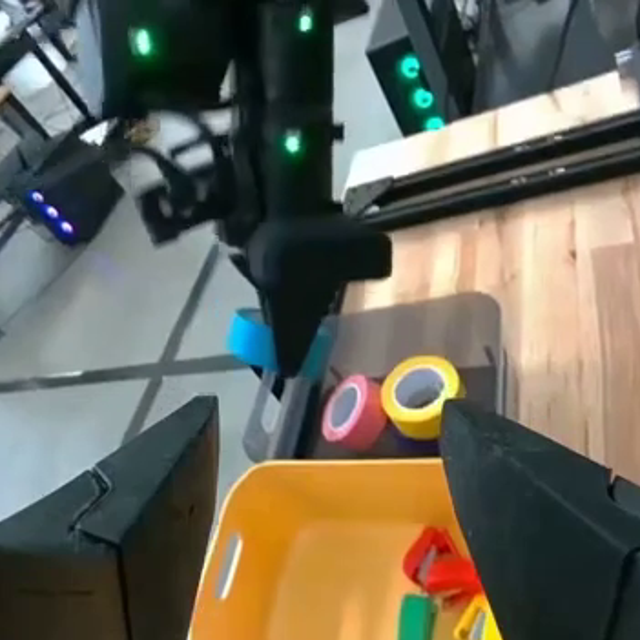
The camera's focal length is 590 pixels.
<question>In the camera's view, should the gripper head left or right to get from the blue tape roll at <250, 336> to the pink tape roll at <352, 418>?</question>
<answer>right</answer>
<question>To carry the yellow roll at <420, 383> over to the blue tape roll at <250, 336>, should the arm head toward the left side of the frame?</question>
<answer>yes</answer>
